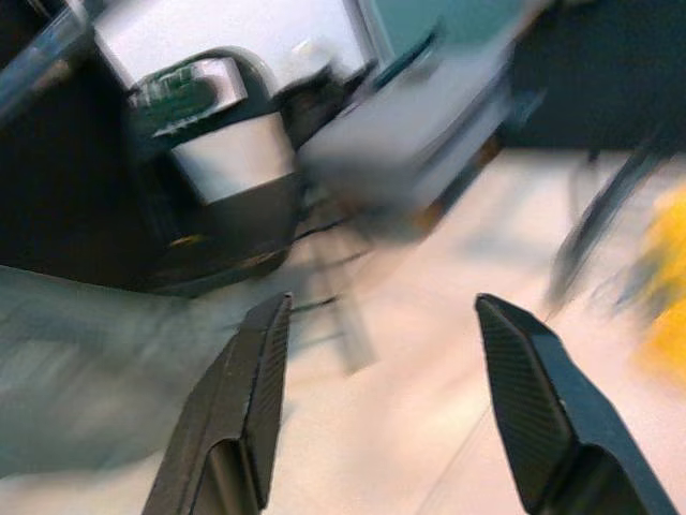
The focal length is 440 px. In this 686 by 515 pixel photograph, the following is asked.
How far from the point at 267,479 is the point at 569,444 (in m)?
0.05

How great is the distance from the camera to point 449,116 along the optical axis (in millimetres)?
968

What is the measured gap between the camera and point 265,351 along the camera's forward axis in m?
0.09

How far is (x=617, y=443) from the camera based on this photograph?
6.7 cm

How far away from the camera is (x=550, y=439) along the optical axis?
0.07m

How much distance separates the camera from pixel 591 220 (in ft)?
2.68

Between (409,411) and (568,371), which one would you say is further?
(409,411)

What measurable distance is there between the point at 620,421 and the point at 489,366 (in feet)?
0.12

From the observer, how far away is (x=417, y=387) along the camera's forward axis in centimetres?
82.3

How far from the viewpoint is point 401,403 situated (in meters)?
0.81

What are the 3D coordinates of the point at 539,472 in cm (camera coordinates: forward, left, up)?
(7.8, -3.5, -4.0)

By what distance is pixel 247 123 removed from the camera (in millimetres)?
914

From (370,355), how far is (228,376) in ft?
2.85

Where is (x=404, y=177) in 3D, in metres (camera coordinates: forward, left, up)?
(0.969, -0.136, 0.162)

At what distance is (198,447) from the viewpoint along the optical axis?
0.224 ft

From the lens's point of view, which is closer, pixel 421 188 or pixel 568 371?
pixel 568 371

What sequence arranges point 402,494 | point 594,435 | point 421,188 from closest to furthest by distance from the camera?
point 594,435
point 402,494
point 421,188

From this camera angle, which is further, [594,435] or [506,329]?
[506,329]

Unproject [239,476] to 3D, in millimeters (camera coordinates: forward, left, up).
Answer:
(71, 17, -38)

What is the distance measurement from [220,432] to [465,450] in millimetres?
743

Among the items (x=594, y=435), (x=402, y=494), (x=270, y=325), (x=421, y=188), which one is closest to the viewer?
(x=594, y=435)

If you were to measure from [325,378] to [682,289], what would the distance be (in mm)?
651

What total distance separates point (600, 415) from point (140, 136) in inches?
39.94
